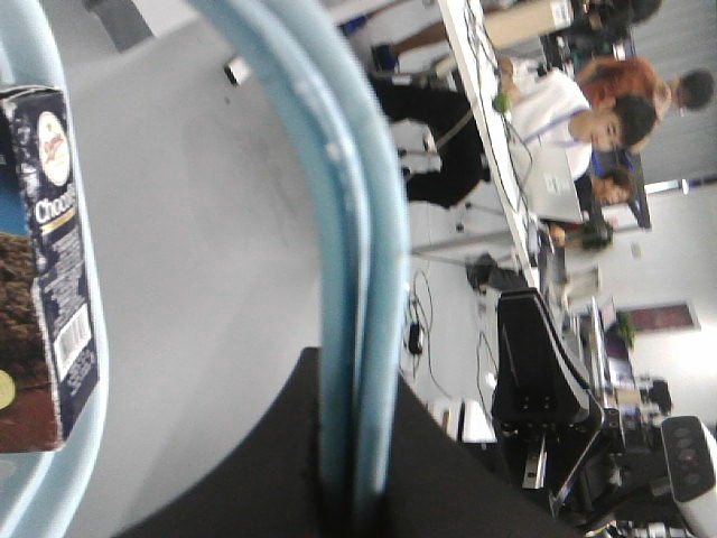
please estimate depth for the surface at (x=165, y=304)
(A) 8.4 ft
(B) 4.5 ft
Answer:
B
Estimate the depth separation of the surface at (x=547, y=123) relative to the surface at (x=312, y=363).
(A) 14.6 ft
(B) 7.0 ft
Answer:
B
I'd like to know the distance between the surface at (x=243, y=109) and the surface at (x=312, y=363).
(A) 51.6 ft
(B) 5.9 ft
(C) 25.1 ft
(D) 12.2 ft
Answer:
B
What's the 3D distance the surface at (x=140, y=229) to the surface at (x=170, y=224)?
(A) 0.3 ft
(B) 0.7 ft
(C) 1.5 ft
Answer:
A
